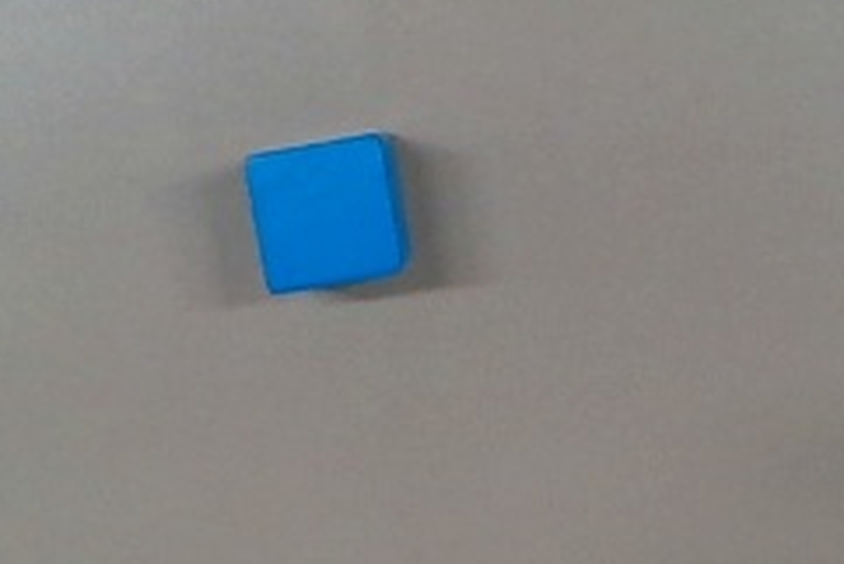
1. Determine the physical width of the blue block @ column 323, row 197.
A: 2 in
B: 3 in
A
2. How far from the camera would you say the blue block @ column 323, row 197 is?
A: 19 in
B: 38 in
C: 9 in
A
